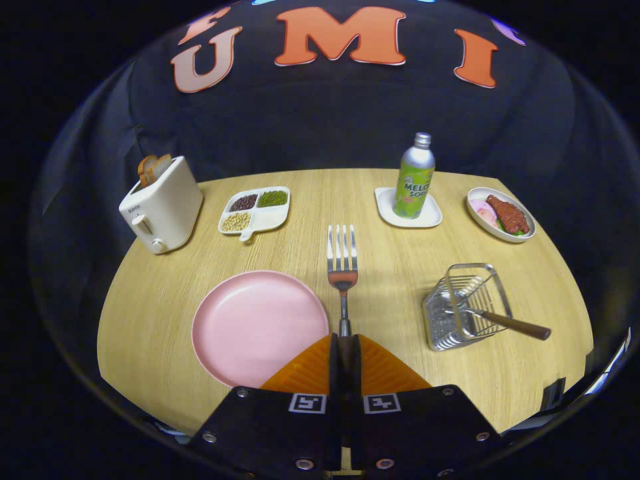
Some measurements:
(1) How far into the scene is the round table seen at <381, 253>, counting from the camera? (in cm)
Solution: 37.3
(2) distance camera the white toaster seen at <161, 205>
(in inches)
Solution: 13.5
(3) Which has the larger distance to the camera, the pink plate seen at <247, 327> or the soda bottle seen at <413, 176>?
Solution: soda bottle
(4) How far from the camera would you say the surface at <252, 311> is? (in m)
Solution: 0.305
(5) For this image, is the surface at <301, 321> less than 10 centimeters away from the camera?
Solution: No
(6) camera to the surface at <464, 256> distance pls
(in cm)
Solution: 34.0
